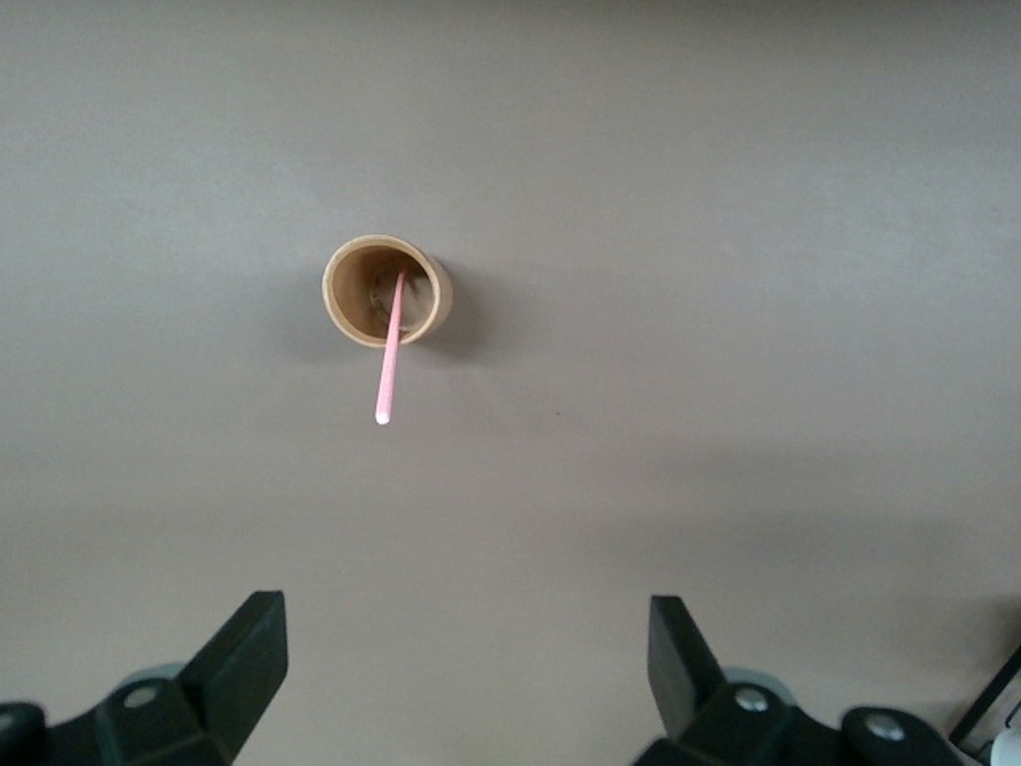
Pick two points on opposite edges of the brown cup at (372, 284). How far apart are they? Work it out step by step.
Real size ≈ 8.2 cm
Edges: (334, 256), (435, 329)
Size in pixels = sqrt((435 - 334)^2 + (329 - 256)^2) = 125 px
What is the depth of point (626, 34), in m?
0.53
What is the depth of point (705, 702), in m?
0.11
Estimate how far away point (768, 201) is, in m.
0.54
